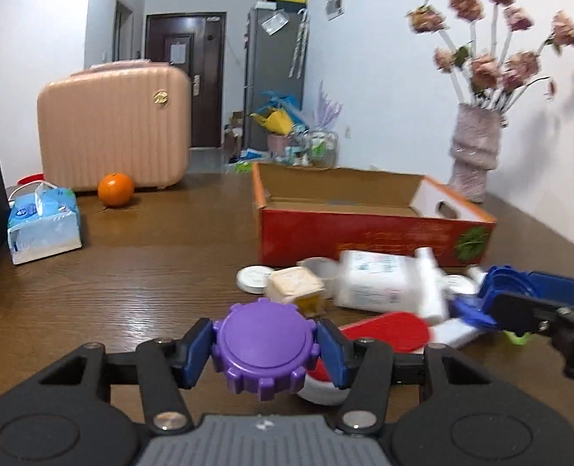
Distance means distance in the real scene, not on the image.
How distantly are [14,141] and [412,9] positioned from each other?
3.157 m

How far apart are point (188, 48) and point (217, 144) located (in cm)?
156.6

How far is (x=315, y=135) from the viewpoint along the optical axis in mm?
2139

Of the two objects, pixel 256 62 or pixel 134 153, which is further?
pixel 256 62

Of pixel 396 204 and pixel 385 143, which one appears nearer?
pixel 396 204

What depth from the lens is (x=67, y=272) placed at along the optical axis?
0.314 metres

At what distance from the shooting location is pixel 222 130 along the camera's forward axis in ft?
15.202

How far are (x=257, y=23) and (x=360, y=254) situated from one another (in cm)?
307.1

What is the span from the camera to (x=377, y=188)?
0.582m

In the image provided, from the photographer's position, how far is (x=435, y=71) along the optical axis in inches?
43.94

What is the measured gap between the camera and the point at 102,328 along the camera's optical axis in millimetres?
246

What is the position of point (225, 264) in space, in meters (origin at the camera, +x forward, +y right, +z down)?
(0.368, -0.071, 0.036)

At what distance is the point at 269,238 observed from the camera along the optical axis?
1.160ft

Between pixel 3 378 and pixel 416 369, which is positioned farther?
pixel 3 378

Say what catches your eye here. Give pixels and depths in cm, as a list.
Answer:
- purple gear-shaped cap [263, 349]: 12.5 cm
- cream cube [296, 285]: 28.4 cm
- white bottle [381, 281]: 29.0 cm
- pink suitcase [114, 126]: 50.3 cm
- tissue pack [44, 224]: 32.1 cm
- wooden table [137, 285]: 31.2 cm

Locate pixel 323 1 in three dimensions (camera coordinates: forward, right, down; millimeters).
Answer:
(2213, 341, -1955)

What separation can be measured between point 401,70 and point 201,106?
3734 millimetres

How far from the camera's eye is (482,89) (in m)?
0.599
